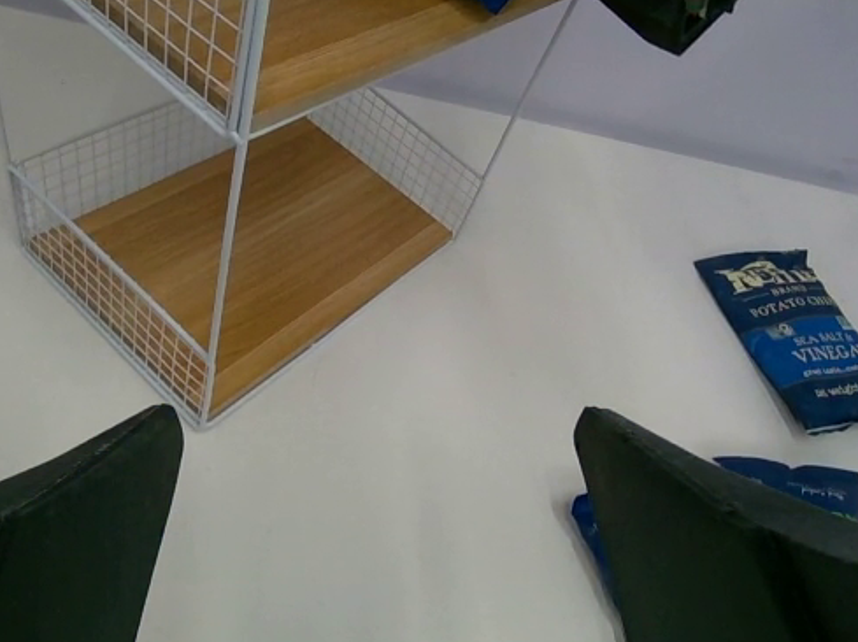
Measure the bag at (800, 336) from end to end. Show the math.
Real span ≈ 20.9 cm
Edge pixels: (744, 252), (857, 422)
Span in the image = sqrt((857 - 744)^2 + (422 - 252)^2) = 204 px
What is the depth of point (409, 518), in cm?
45.9
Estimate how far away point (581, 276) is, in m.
0.660
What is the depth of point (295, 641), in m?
0.394
